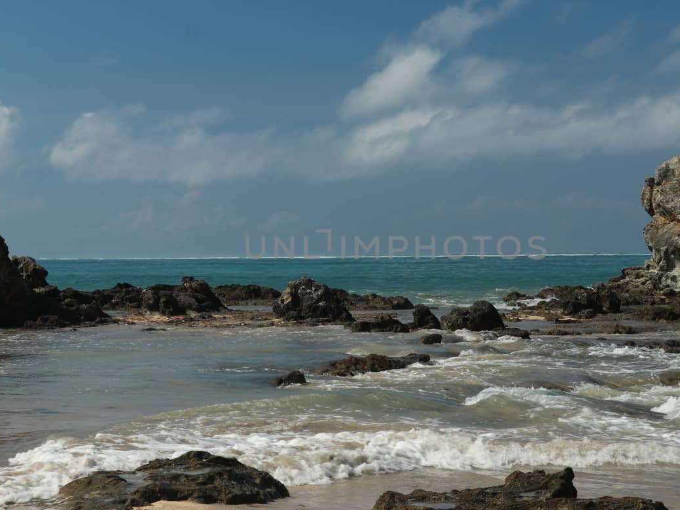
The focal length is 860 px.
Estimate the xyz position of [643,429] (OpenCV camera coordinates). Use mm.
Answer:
(4164, 2400, 11590)

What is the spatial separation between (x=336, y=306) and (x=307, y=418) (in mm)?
19724

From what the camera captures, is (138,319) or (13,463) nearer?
(13,463)

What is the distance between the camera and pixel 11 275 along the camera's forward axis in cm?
2956

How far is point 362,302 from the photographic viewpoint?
135ft

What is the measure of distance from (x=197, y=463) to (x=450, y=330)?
1870cm

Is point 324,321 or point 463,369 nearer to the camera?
point 463,369

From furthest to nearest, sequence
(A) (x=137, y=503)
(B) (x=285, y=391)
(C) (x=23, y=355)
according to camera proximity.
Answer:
(C) (x=23, y=355)
(B) (x=285, y=391)
(A) (x=137, y=503)

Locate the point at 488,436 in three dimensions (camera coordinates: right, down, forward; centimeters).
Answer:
(187, 228, 1075)

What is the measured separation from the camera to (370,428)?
11228mm

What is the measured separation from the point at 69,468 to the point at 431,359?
11713 mm

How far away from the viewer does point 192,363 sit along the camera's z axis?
61.6 ft

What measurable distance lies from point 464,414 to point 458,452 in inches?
111

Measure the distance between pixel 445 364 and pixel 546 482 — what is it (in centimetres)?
1167

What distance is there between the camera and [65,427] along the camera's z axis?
11.1 metres

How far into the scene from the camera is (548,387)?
1519cm

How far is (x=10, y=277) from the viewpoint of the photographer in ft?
96.8

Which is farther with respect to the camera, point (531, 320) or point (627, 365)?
point (531, 320)

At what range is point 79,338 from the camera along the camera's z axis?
2538 cm

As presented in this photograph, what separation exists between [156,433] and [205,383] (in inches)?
194

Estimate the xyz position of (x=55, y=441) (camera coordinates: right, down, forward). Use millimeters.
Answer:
(-3197, 2101, 9932)

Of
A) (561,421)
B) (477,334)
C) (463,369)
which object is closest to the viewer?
(561,421)

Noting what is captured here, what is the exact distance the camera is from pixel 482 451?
9820 millimetres
